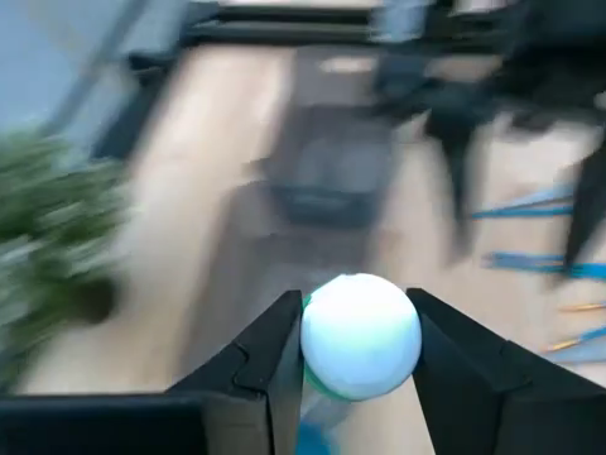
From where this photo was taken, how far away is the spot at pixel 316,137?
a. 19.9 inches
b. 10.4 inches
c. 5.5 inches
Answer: a
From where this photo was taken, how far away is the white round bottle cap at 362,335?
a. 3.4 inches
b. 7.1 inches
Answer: a
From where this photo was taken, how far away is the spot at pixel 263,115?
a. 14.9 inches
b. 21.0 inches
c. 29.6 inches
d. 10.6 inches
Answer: b
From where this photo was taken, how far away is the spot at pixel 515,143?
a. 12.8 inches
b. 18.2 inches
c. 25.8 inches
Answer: b
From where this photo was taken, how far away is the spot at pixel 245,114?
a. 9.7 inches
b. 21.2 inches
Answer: b
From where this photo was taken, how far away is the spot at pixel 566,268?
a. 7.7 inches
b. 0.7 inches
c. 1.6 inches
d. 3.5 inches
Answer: a
